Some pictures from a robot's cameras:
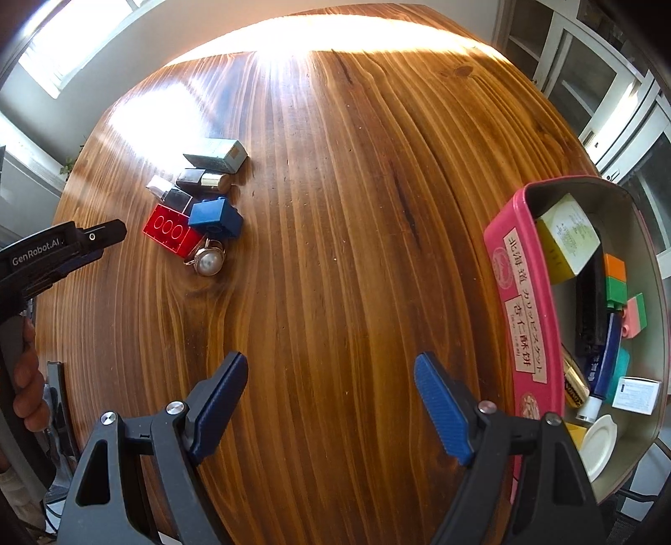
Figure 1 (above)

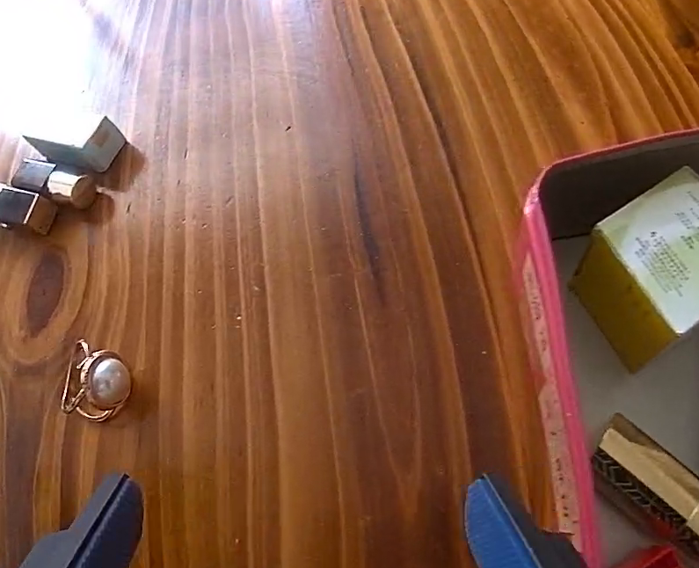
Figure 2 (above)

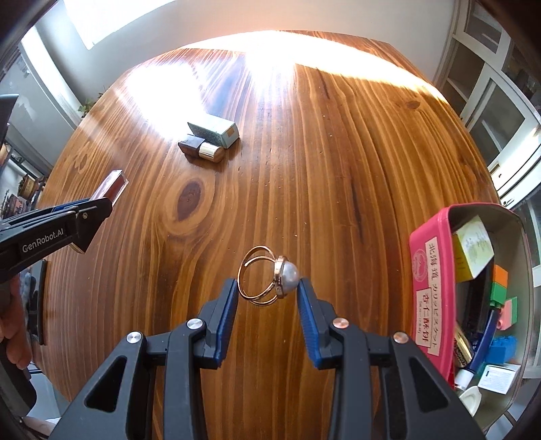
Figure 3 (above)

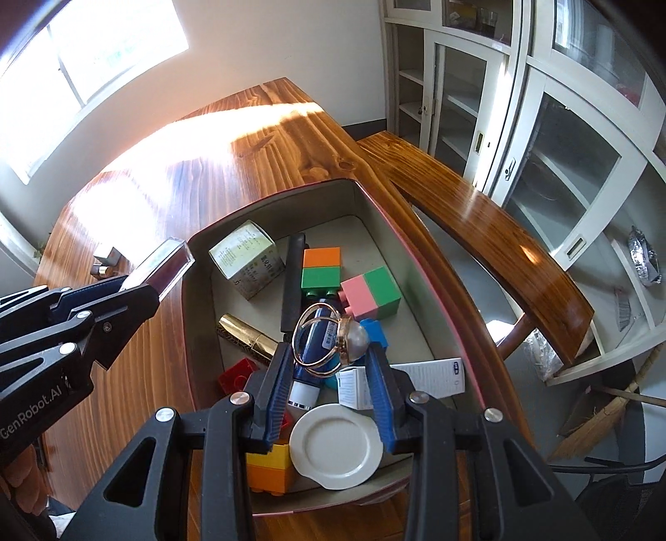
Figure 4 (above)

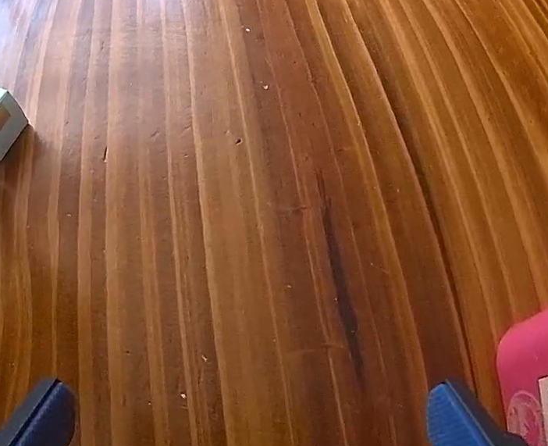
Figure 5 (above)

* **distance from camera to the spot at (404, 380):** 15.3 centimeters.
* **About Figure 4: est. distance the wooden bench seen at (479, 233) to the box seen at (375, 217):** 52.4 centimeters.
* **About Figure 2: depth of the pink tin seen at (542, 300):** 15.0 centimeters.
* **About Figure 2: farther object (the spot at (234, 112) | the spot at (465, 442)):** The spot at (234, 112).
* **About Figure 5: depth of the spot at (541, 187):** 18.8 centimeters.
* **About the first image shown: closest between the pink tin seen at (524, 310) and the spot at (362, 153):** The pink tin seen at (524, 310).
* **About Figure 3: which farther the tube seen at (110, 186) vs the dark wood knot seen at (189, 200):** The dark wood knot.
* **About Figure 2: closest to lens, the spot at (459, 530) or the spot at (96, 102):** The spot at (459, 530).
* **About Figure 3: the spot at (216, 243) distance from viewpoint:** 18.5 centimeters.
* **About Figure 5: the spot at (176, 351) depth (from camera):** 15.5 centimeters.
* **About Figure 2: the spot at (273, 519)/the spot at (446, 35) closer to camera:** The spot at (273, 519).
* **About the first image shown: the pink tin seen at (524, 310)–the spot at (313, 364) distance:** 13.7 centimeters.
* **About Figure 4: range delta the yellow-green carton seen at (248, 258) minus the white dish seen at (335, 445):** 5.2 centimeters.
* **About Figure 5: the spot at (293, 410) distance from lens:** 14.8 centimeters.
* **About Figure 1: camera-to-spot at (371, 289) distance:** 16.8 centimeters.
